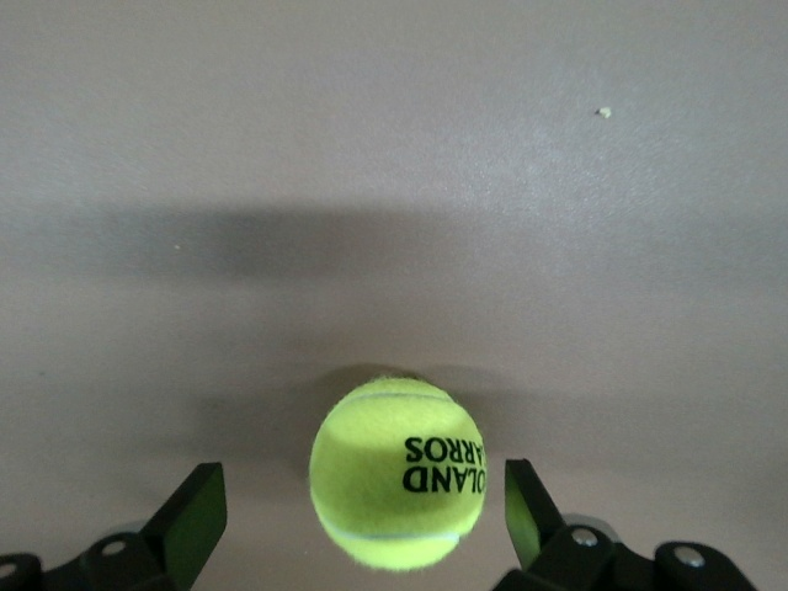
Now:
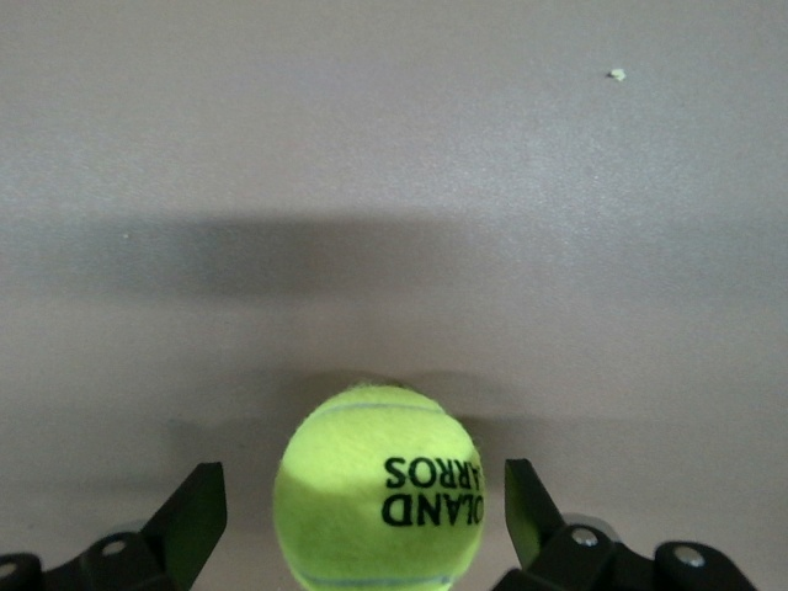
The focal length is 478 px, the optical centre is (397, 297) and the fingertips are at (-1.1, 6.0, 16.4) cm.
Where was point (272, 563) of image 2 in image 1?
[302, 530]
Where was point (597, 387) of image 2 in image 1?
[586, 379]
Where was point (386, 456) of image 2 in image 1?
[406, 436]
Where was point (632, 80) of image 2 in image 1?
[617, 117]
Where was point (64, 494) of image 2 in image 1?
[104, 459]
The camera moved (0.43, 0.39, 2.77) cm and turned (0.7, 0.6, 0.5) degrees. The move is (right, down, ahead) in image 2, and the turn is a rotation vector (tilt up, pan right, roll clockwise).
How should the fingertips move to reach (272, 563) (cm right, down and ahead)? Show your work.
Same point in image 1: (302, 530)
Lens distortion: small
Corrected for the turn = (302, 530) rotated by (-0.7, -0.6, -0.5) degrees = (298, 539)
Shift in x = 298 − 272 = 26 px
Pixels from centre = 298 − 397 = -99 px
Depth = (focal length × move right − pixels from centre × move ahead) ÷ shift = (478 × 0.43 − (-99) × 2.77) ÷ 26 = (205.54 − (-274.23)) ÷ 26 = 479.77 ÷ 26 = 18.5 cm
Right of the camera = (x − centre x) × depth ÷ focal length = (272 − 397) × 18.5 ÷ 478 = -4.8 cm
Down from the camera = (y − centre y) × depth ÷ focal length = (563 − 297) × 18.5 ÷ 478 = 10.3 cm
Offset = (right, down, depth) − fingertips = (-4.8, 10.3, 18.5) − (-1.1, 6.0, 16.4) = (-3.7, 4.3, 2.1) cm
Is that point where the fingertips would close? no
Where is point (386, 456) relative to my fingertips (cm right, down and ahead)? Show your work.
Same point in image 1: (406, 436)
Lens distortion: small
Corrected for the turn = (406, 436) rotated by (-0.7, -0.6, -0.5) degrees = (402, 442)
Shift in x = 402 − 386 = 16 px
Pixels from centre = 402 − 397 = 5 px
Depth = (focal length × move right − pixels from centre × move ahead) ÷ shift = (478 × 0.43 − 5 × 2.77) ÷ 16 = (205.54 − 13.85) ÷ 16 = 191.69 ÷ 16 = 12.0 cm
Right of the camera = (x − centre x) × depth ÷ focal length = (386 − 397) × 12.0 ÷ 478 = -0.3 cm
Down from the camera = (y − centre y) × depth ÷ focal length = (456 − 297) × 12.0 ÷ 478 = 4.0 cm
Offset = (right, down, depth) − fingertips = (-0.3, 4.0, 12.0) − (-1.1, 6.0, 16.4) = (0.8, -2.0, -4.4) cm
Is that point where the fingertips would close? no
